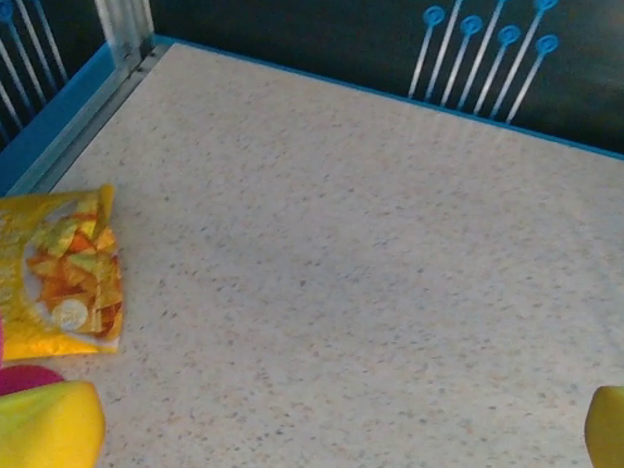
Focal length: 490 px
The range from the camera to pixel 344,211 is 422 mm.
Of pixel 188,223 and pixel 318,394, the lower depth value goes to pixel 318,394.
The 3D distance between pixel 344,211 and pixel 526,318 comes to 171 mm.
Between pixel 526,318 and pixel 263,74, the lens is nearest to pixel 526,318.
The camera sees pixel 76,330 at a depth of 323 mm.
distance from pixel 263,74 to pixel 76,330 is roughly 326 mm
